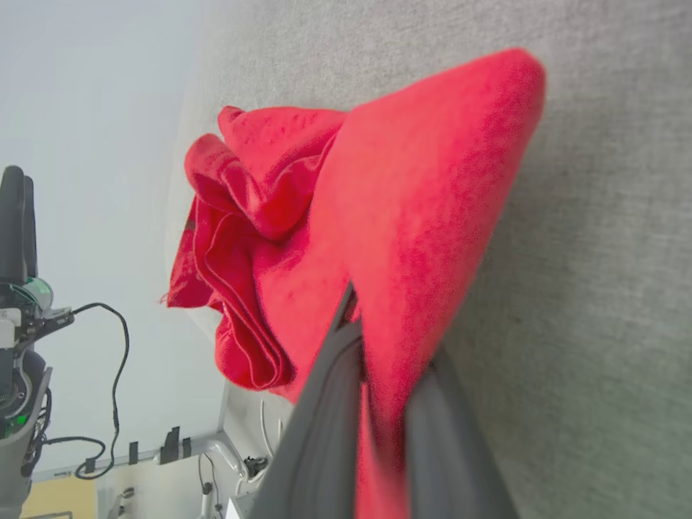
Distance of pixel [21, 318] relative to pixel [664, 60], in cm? Roughly 36.2 cm.
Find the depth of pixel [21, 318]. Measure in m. Approximately 0.251 m.
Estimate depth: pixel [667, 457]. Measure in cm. I'd estimate 8.2 cm.
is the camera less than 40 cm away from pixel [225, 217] Yes.
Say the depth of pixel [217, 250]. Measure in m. 0.171 m or so.
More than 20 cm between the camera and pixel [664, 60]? No.
